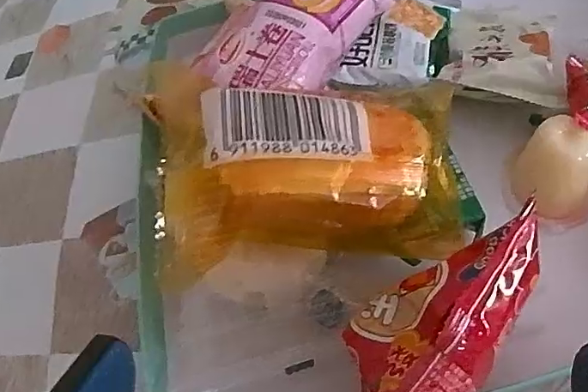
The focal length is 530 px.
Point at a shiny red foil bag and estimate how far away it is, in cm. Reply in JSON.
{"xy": [450, 319], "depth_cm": 13.2}
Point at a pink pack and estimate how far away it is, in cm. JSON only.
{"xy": [287, 36], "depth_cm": 21.0}
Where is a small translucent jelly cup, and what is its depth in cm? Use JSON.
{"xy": [552, 173], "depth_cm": 20.2}
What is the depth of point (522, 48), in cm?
23.6
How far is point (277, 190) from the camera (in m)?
0.150
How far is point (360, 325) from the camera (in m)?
0.154
